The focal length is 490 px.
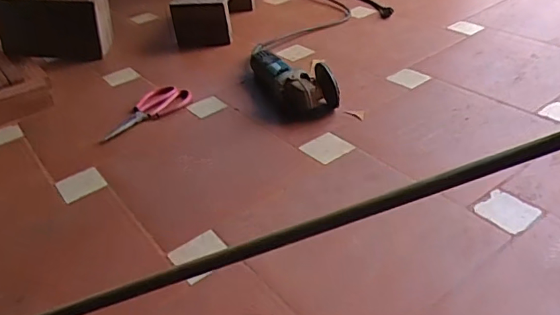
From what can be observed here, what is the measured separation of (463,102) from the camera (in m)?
0.93

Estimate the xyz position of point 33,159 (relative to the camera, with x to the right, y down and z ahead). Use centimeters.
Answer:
(-47.1, 0.3, 94.5)

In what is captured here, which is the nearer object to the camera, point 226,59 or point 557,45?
point 557,45

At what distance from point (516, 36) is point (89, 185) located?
997 mm

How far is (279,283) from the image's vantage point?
2.083ft

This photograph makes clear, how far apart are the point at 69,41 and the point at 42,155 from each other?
0.50 m

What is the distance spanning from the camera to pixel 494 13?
1275 mm

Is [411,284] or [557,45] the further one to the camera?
[557,45]

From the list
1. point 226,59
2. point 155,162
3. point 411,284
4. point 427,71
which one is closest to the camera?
point 411,284

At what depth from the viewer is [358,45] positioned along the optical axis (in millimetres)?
1205

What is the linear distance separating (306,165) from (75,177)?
15.76 inches

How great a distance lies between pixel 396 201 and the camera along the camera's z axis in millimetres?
150

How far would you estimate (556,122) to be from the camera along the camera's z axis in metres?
0.86

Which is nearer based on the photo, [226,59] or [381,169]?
[381,169]

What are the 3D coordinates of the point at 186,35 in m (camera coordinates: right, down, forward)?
(-0.237, -0.312, 1.263)

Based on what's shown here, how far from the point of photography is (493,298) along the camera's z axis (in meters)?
0.59

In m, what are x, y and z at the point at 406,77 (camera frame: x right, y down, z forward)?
(0.267, -0.168, 1.043)

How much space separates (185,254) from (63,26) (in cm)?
86.6

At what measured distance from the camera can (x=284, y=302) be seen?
2.003ft

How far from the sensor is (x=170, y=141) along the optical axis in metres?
0.93

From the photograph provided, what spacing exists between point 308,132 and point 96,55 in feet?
2.30

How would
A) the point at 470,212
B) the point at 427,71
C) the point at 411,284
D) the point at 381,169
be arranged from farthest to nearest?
the point at 427,71 → the point at 381,169 → the point at 470,212 → the point at 411,284

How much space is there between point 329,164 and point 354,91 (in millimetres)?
227
